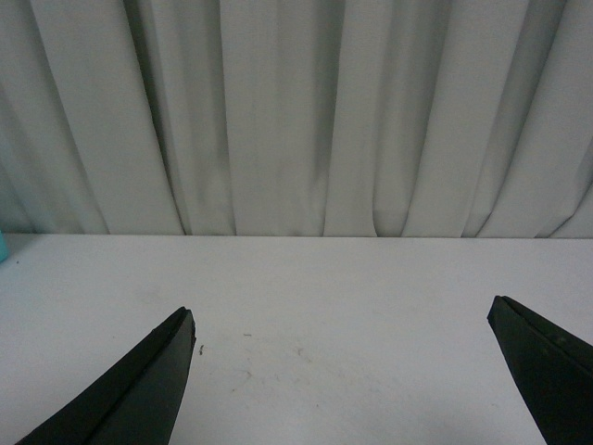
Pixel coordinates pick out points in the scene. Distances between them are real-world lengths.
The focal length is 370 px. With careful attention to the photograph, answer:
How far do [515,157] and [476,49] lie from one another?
17.2 cm

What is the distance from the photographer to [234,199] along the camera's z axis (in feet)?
1.900

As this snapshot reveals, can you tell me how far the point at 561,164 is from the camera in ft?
1.665

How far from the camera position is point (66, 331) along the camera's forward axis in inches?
17.77

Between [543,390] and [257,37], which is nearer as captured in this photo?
[543,390]

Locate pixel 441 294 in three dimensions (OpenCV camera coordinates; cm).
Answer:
(19.8, 9.2, 50.2)

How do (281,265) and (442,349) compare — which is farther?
(281,265)

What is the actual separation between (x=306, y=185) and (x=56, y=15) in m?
0.374

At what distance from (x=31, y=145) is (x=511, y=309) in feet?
2.139

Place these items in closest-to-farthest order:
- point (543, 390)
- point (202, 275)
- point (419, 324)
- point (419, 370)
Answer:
1. point (543, 390)
2. point (419, 370)
3. point (419, 324)
4. point (202, 275)

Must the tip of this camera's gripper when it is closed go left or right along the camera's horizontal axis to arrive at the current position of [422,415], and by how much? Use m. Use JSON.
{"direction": "right", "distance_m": 0.112}

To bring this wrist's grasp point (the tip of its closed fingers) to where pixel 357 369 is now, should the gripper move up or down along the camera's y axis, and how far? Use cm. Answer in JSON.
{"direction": "down", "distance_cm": 13.1}

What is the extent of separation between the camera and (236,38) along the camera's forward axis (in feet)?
1.431

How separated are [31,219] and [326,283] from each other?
520 mm

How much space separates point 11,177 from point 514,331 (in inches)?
28.06

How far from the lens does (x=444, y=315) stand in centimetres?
46.8

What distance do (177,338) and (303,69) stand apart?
17.25 inches

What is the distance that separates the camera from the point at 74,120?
1.656ft

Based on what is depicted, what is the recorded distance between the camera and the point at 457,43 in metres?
0.423

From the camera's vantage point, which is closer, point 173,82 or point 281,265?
point 173,82

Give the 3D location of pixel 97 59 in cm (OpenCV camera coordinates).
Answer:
(-24.9, -20.9, 45.6)

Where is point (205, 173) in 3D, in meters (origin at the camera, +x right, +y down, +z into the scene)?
(-0.141, -0.082, 0.567)

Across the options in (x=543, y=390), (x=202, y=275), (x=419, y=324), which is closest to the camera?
(x=543, y=390)

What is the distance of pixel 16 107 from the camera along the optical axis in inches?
19.89

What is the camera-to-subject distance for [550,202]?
1.812ft

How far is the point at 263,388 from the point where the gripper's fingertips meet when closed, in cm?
31.5

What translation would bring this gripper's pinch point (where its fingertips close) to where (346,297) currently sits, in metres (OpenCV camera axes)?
(0.060, 0.072, 0.400)
